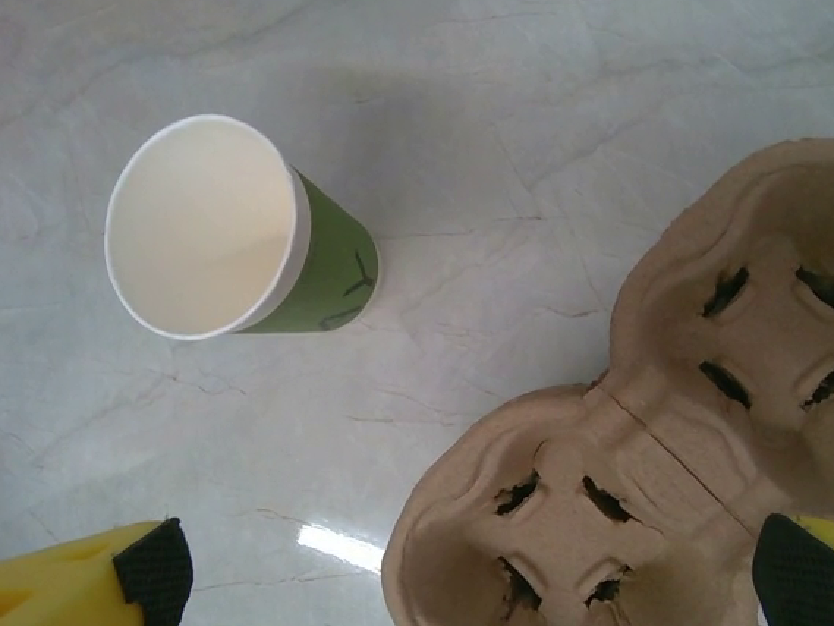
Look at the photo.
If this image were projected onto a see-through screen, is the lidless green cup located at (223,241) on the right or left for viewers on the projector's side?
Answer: left
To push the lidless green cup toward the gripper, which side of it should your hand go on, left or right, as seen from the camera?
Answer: left
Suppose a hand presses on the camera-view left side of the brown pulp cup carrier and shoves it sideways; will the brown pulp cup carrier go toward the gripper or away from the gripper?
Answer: away from the gripper
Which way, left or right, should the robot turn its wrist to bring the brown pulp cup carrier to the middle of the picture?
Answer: right
